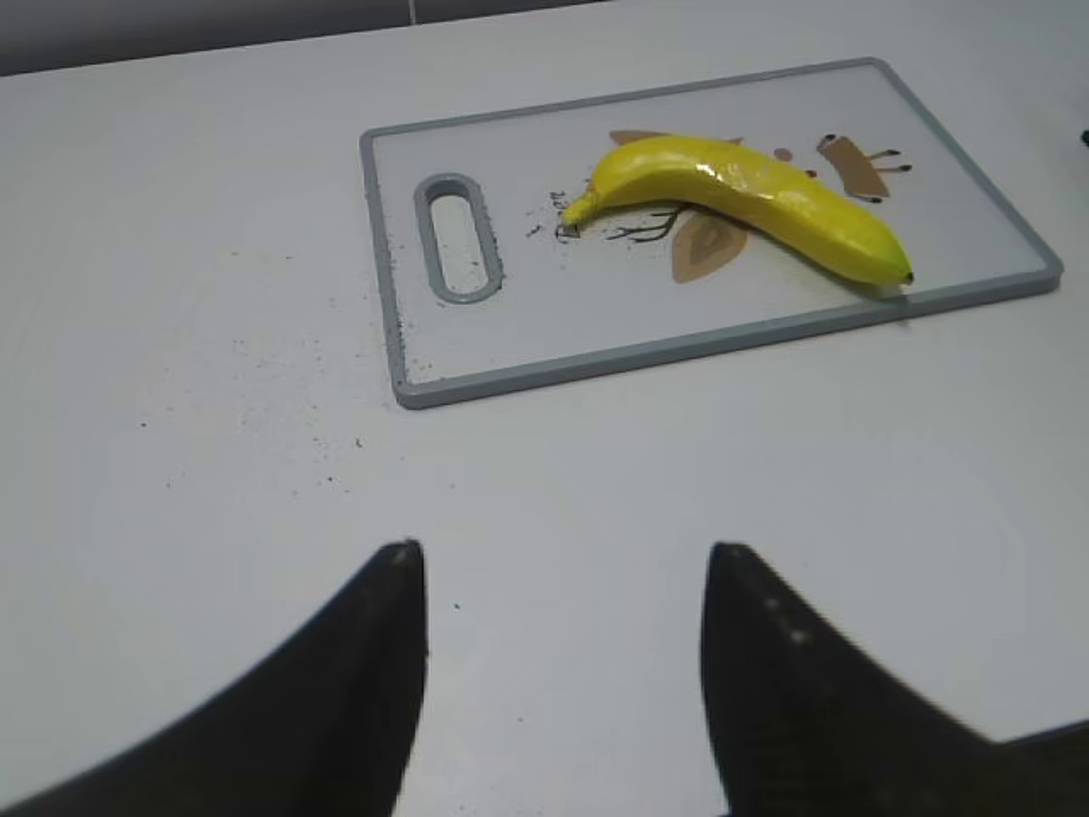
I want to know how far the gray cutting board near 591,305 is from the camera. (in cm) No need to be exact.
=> 43
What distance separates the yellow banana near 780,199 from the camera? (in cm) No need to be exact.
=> 43
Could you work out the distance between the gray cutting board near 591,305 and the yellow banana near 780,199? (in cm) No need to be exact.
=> 11
